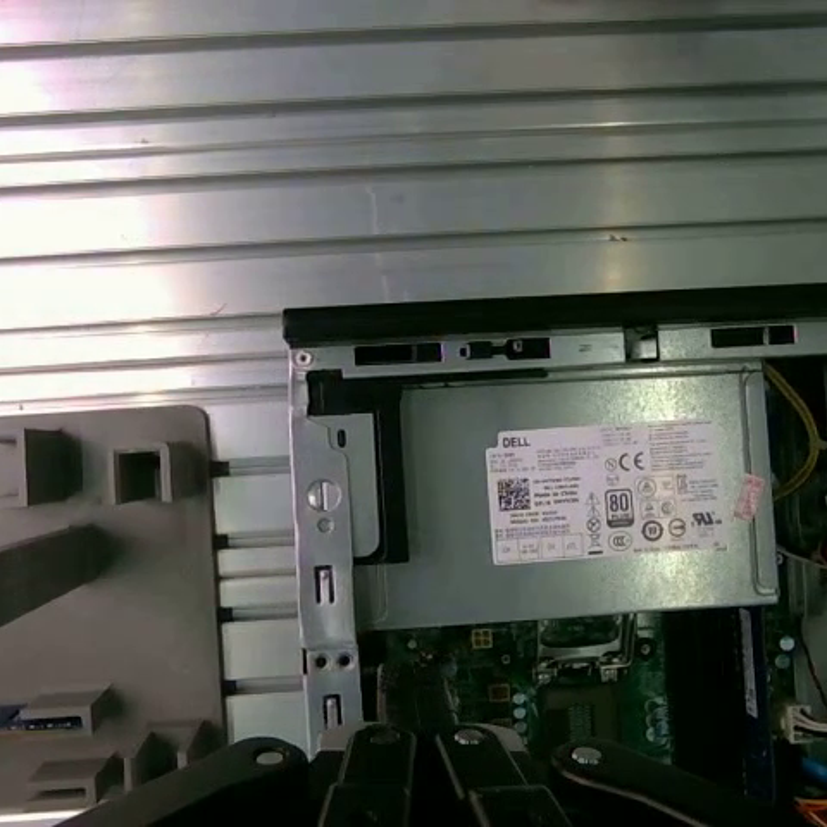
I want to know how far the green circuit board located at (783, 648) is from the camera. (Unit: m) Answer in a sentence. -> I'd estimate 0.353 m.
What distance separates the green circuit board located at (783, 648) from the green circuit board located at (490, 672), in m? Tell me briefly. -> Just about 0.154 m.
